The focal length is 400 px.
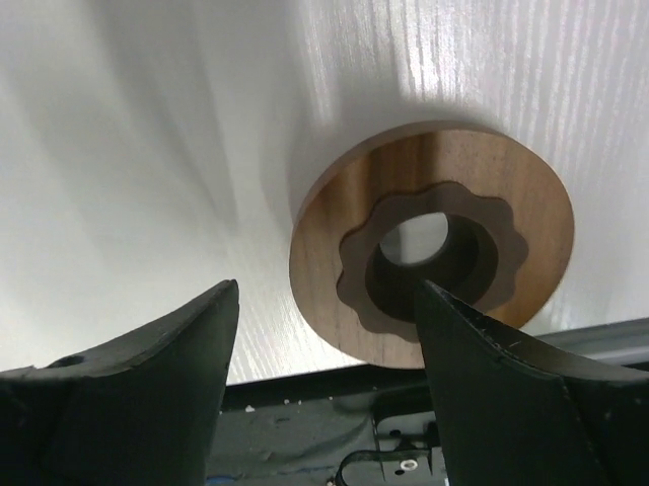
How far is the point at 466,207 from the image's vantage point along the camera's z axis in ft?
0.425

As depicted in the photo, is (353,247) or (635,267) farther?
(635,267)

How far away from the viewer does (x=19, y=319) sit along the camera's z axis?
178mm

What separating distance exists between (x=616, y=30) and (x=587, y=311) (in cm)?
12.2

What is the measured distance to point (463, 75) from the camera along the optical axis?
0.130m

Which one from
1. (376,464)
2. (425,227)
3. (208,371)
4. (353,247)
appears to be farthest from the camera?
(376,464)

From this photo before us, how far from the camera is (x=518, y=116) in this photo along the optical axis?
5.41 inches

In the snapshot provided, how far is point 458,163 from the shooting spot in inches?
4.81

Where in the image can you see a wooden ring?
(432,254)

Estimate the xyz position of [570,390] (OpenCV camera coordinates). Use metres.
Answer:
(0.034, 0.020, 0.055)

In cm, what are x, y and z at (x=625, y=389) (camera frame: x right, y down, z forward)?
(3.4, 1.7, 4.5)

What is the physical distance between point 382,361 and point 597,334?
115mm

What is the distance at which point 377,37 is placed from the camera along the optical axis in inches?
4.85

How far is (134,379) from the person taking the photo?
7.3cm

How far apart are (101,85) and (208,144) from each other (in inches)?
1.47

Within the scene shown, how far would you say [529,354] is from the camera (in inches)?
3.13

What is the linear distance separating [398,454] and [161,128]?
0.215 meters
